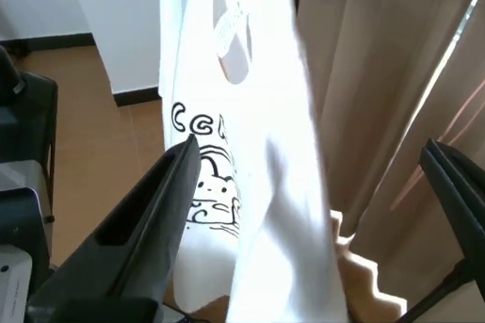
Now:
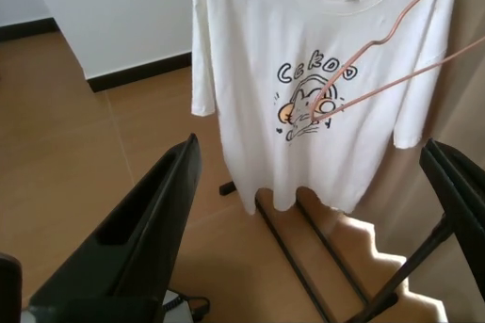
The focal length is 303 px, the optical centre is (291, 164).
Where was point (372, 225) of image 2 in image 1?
[375, 264]
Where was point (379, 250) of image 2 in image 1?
[380, 290]
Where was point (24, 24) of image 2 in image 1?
[62, 37]
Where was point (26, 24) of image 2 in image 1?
[64, 37]
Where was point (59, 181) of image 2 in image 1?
[75, 189]
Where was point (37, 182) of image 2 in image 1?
[54, 188]
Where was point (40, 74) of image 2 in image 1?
[69, 84]
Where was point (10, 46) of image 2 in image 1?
[45, 55]
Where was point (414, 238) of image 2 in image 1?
[418, 282]
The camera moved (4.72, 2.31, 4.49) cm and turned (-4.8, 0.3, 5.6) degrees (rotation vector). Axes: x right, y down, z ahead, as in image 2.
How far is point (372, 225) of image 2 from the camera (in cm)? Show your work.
Match in image 1: (375, 264)
Lens distortion: small
Without the rotation = (375, 264) rotated by (4.8, -0.3, -5.6) degrees = (379, 228)
Shift in x = 379 - 372 = 7 px, too small to triangulate
Depth ≈ 136.8 cm
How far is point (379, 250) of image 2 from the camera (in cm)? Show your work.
Match in image 1: (380, 290)
Lens distortion: small
Without the rotation = (380, 290) rotated by (4.8, -0.3, -5.6) degrees = (386, 252)
Shift in x = 386 - 379 = 7 px, too small to triangulate
Depth ≈ 132.8 cm
